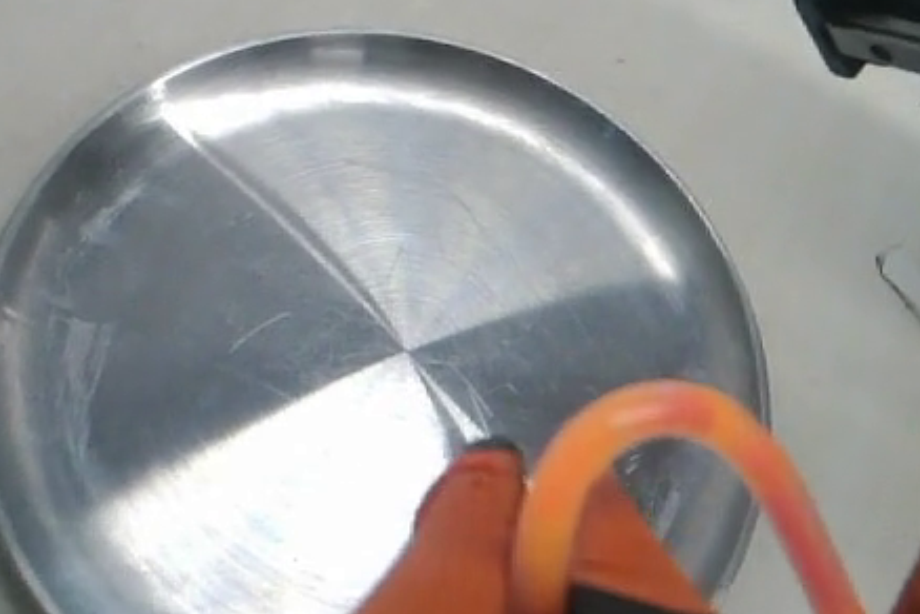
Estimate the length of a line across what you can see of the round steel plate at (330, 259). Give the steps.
Physical span ~ 17.1 cm
Edges: (174, 71), (419, 498)
Span in the image = sqrt((419 - 174)**2 + (498 - 71)**2) = 492 px
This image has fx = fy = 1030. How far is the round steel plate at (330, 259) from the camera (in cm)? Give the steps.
Depth = focal length * physical span / span in the image = 1030 * 17.1 / 492 = 35.8 cm
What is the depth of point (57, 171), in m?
0.34
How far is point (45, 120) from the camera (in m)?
0.36
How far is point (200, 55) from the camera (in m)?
0.37
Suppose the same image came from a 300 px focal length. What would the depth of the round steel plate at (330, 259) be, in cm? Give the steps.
Depth = focal length * physical span / span in the image = 300 * 17.1 / 492 = 10.4 cm
